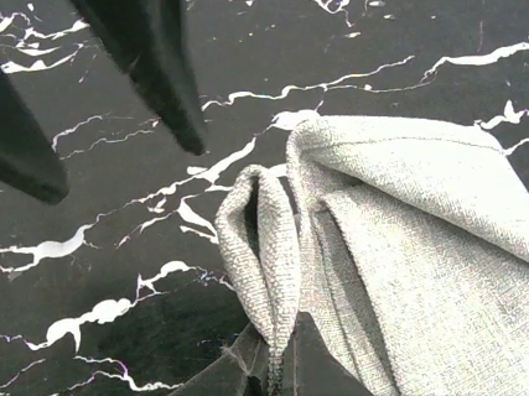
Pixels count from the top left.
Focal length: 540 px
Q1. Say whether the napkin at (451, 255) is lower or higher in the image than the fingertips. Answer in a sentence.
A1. In the image, the napkin at (451, 255) appears higher than the fingertips.

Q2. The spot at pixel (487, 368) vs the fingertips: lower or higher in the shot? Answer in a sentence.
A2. In the shot, the spot at pixel (487, 368) appears lower than the fingertips.

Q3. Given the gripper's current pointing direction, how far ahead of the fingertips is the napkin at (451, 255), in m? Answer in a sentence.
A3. Depth-wise, along the approach, the napkin at (451, 255) lies in front of the fingers by 0.034 m.

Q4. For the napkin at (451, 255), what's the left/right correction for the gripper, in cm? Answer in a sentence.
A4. To line the gripper up with the napkin at (451, 255), it needs to move 5.6 cm to the right.

